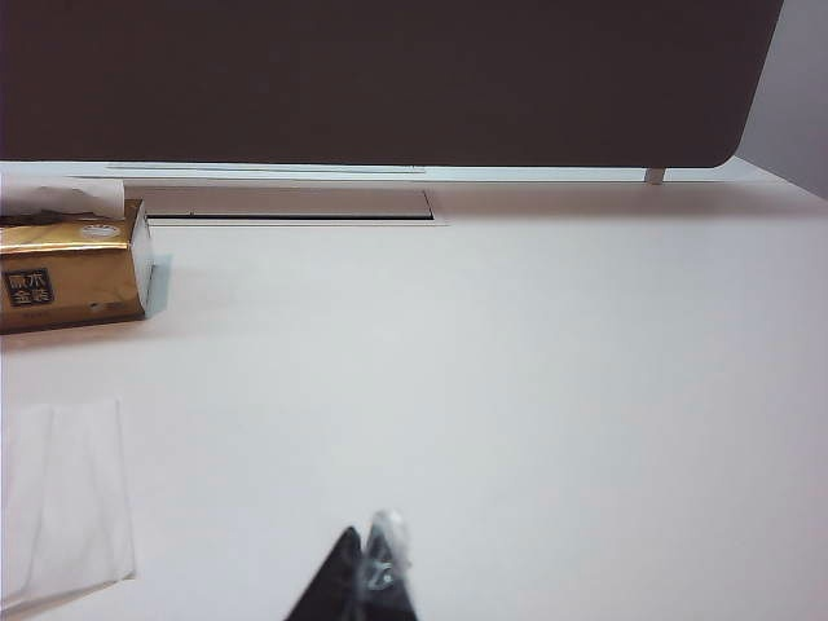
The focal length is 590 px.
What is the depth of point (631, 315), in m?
0.471
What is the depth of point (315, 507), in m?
0.286
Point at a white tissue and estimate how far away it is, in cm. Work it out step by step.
Pixel: (27, 194)
Edge pixels: (61, 212), (62, 178)
Span in the image = √((62 − 61)² + (212 − 178)²) = 34 px
Real span ≈ 2.4 cm
Depth = focal length × real span ÷ span in the image = 590 × 2.4 ÷ 34 = 41.6 cm
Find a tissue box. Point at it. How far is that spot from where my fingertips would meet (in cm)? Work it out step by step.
Where the fingertips would meet: at (366, 537), depth ≈ 9.6 cm
Tissue box: at (73, 268), depth ≈ 39.9 cm
Forward = object depth − fingertip depth = 39.9 − 9.6 = 30.3 cm
Right of the fingertips ≈ -22.6 cm
Down from the fingertips ≈ -6.4 cm
Straight-line distance = √(forward² + right² + down²) = √(30.3² + (-22.6)² + (-6.4)²) = 38.3 cm
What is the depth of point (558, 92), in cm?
69.8
